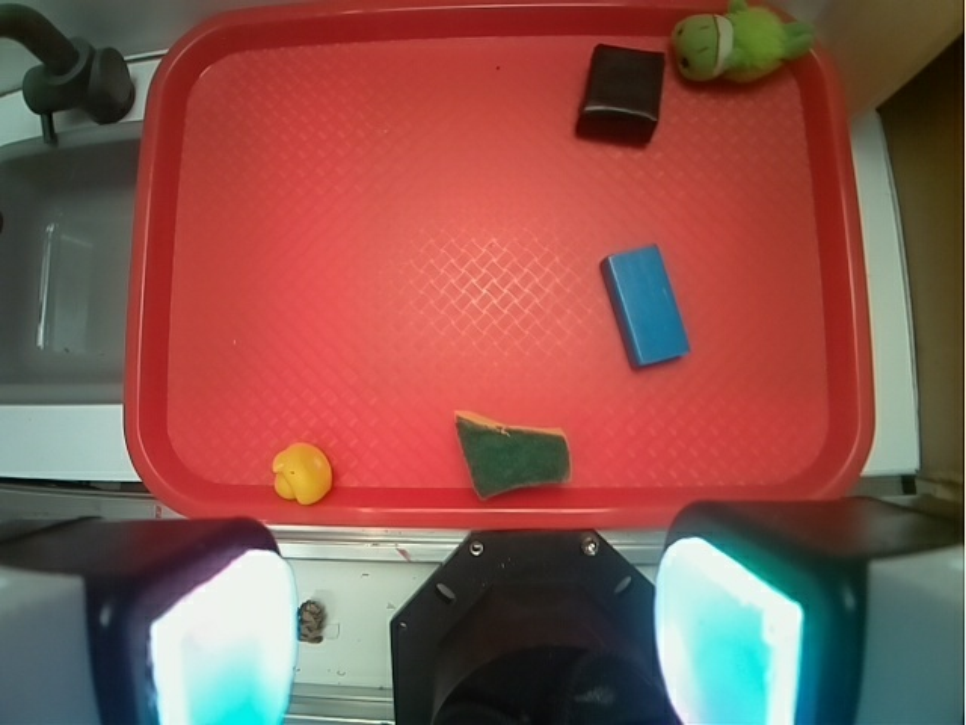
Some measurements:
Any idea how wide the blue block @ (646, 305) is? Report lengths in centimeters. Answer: 3.3 cm.
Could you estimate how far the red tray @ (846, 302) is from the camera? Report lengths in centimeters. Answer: 26.8 cm.
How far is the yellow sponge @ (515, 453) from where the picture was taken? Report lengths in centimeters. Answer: 25.5 cm.
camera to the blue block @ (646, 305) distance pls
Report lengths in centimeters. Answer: 27.0 cm.
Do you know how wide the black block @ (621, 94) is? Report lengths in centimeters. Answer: 4.4 cm.
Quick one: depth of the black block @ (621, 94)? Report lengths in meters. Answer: 0.276 m.
